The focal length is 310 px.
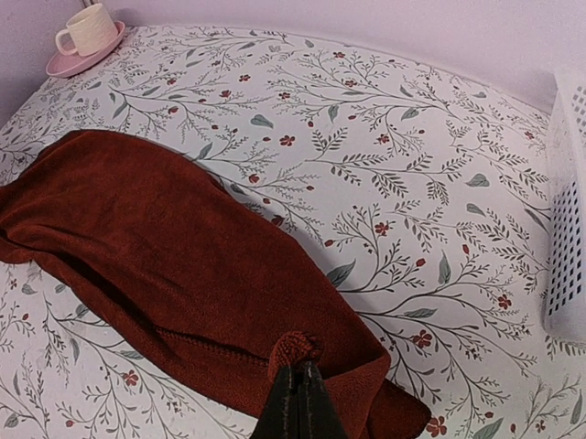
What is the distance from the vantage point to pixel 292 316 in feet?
0.78

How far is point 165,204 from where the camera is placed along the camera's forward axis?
0.30 m

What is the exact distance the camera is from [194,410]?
0.684 feet

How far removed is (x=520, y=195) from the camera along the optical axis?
28.7cm

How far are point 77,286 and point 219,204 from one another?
167 mm

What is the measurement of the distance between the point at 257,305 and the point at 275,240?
0.183ft

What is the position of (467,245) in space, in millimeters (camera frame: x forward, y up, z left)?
(264, -27, -164)

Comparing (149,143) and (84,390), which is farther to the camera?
(149,143)

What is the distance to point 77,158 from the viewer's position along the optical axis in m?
0.34

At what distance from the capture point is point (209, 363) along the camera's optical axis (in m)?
0.22

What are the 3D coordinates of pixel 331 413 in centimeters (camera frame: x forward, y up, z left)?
(6.4, -4.7, -0.9)

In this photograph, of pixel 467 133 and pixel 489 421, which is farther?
pixel 467 133

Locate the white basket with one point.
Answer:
[569,228]

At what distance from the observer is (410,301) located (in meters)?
0.24

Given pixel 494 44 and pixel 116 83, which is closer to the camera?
pixel 494 44

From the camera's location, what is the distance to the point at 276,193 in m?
0.30

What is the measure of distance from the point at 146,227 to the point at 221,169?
9.9 centimetres

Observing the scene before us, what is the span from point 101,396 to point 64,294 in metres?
0.12
